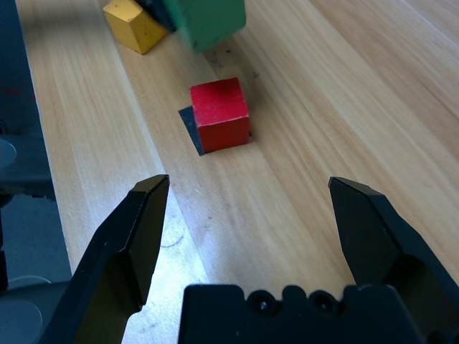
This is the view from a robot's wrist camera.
depth at the green block at <206, 21>	6.7 inches
the red block at <220, 109> width across	1.6 inches
the red block at <220, 109> observed depth	8.5 inches
